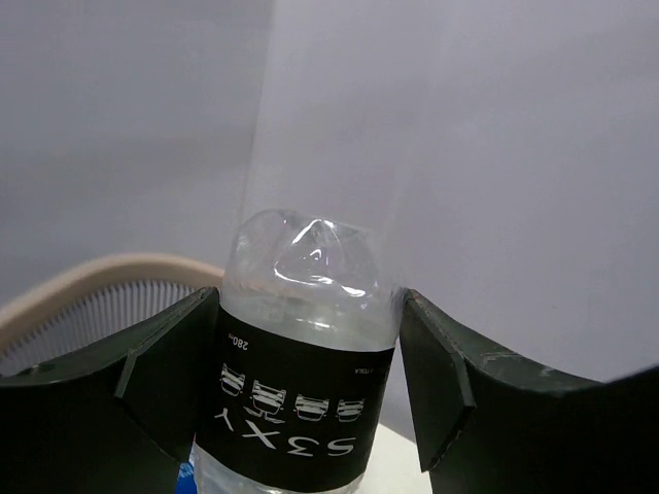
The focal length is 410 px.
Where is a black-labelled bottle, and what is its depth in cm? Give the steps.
Location: (310, 323)
Opposite edges: (218, 347), (386, 376)
Span in pixels = √((386 − 218)² + (376 − 347)²) = 170 px
True span ≈ 5.1 cm
Distance from the camera = focal length × true span / span in pixels = 410 × 5.1 / 170 = 12.3 cm
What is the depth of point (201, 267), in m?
0.384
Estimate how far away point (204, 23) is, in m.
0.471
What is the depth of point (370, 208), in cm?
59.9
